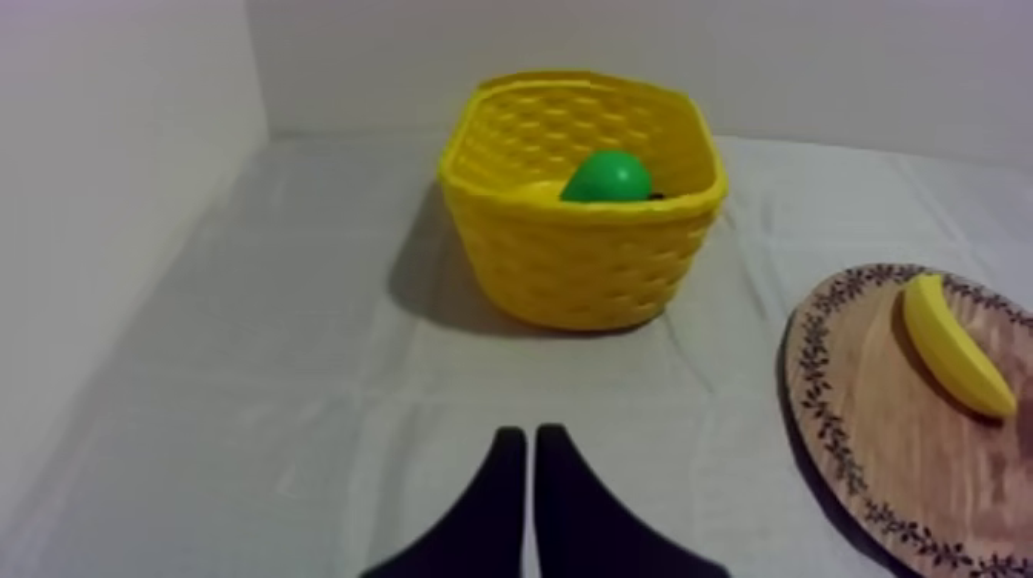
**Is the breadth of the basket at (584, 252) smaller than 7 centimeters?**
nope

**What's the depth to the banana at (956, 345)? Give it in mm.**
~335 millimeters

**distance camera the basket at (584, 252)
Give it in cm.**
~35.8 centimeters

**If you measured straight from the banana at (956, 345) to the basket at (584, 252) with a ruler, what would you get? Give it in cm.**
~27.9 centimeters

